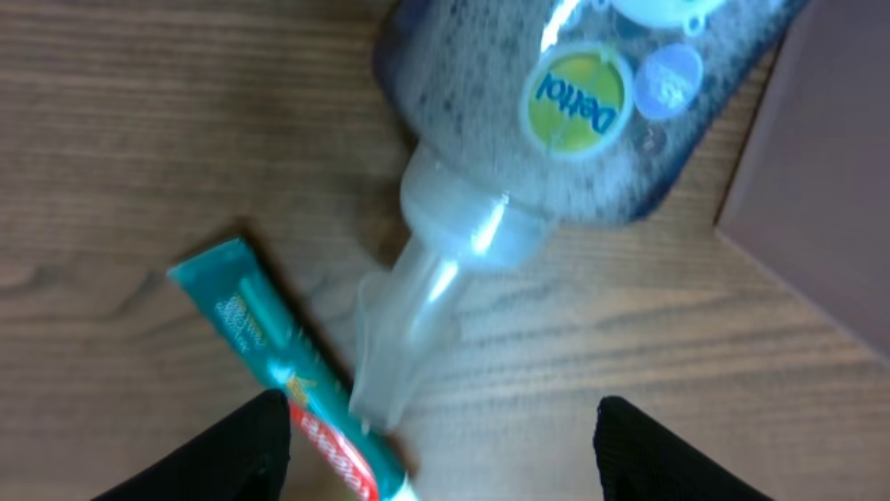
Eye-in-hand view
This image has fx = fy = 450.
How far do I need to slide sideways to line up with the small toothpaste tube? Answer: Should be 3.0 inches left.
How far in front of the tool tip does the small toothpaste tube sit along the tool axis, ignoring sideways offset? Answer: Around 2.4 inches forward.
